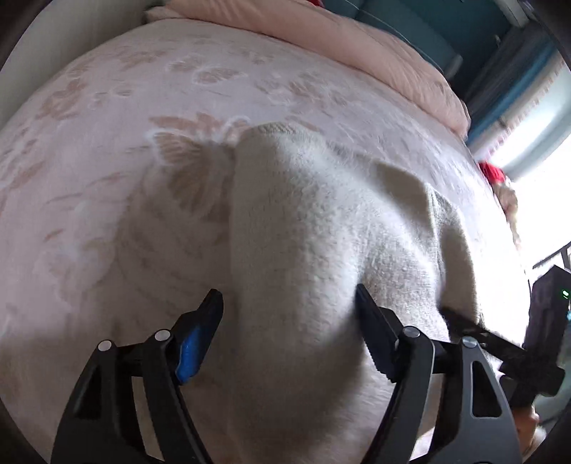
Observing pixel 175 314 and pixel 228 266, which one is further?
pixel 228 266

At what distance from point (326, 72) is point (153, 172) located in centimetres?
50.5

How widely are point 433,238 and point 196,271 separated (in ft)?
0.59

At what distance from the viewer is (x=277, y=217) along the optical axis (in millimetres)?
109

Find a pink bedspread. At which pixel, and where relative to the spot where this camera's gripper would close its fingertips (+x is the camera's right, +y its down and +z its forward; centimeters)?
[107,178], offset (-13.8, -7.6, -0.4)

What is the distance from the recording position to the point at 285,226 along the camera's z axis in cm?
10.5

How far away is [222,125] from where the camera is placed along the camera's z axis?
0.20 meters

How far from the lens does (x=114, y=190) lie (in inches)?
4.97

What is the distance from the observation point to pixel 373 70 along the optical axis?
63.8 cm

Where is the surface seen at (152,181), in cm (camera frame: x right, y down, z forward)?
(-10.1, -3.9, 14.3)

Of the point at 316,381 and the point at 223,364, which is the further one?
the point at 223,364

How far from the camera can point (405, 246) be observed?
0.419 ft

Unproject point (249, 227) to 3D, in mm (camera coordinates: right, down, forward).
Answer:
(-18, -2, 115)

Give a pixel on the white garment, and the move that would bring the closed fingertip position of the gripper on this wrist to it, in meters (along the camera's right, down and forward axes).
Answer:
(303, 232), offset (0.009, -0.035, -0.028)

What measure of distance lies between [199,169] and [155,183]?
3.8cm

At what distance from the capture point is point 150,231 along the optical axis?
0.13 m

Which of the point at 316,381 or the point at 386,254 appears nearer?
the point at 316,381

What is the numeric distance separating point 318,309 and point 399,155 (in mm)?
349

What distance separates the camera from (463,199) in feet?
1.40
